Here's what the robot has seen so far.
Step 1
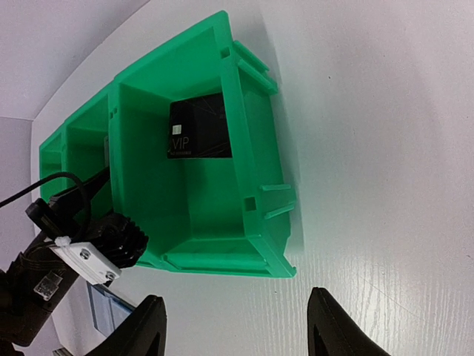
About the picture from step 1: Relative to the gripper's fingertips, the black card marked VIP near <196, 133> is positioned 2.8cm left, 2.7cm up and 14.8cm forward.
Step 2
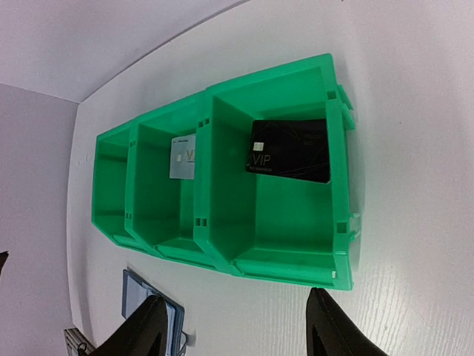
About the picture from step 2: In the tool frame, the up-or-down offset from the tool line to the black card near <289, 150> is 0.9cm up.
